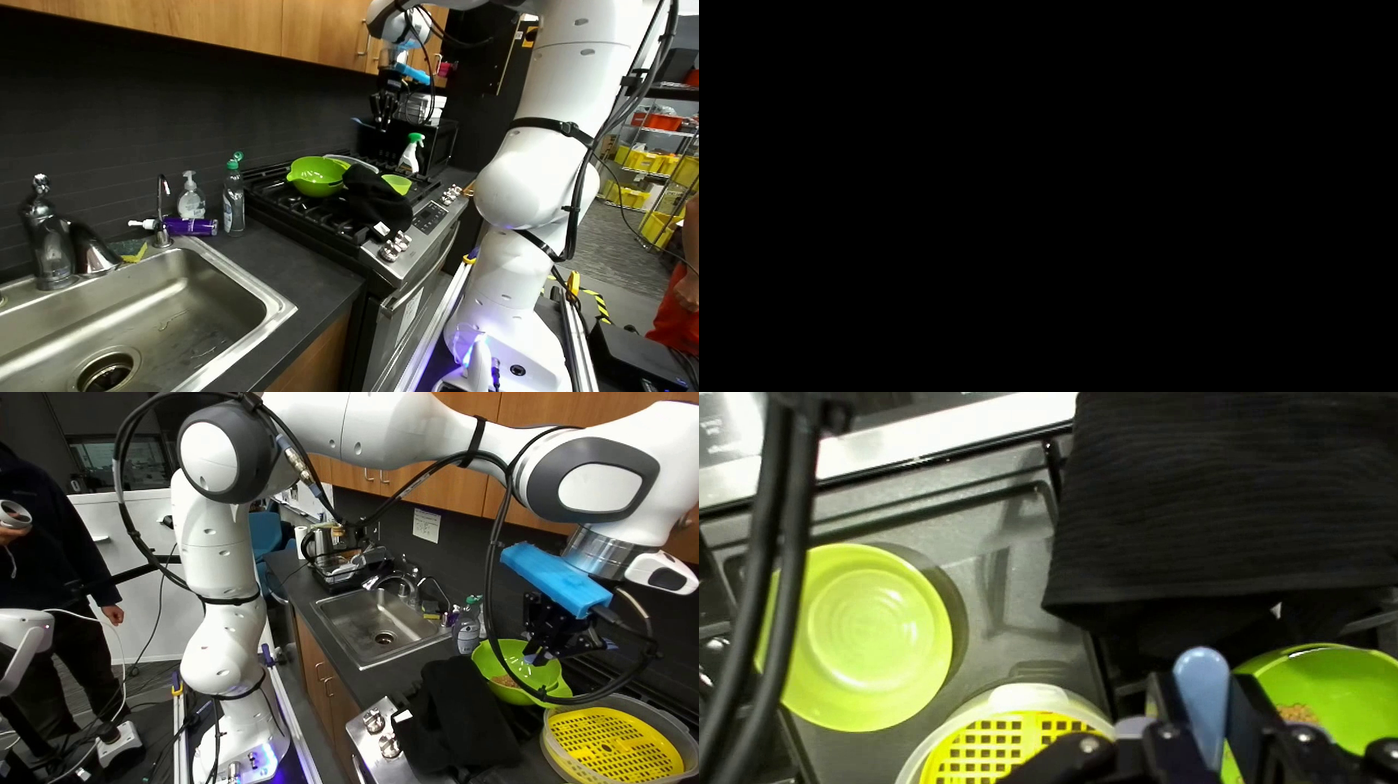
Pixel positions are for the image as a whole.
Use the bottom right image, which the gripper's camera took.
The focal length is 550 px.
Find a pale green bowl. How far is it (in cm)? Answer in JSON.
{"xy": [864, 638], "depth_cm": 39.1}
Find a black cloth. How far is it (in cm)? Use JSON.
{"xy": [1242, 498], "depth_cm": 29.0}
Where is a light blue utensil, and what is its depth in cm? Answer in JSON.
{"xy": [1200, 677], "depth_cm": 16.4}
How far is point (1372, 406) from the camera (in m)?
0.284
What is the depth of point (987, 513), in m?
0.385
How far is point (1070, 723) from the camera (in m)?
0.400
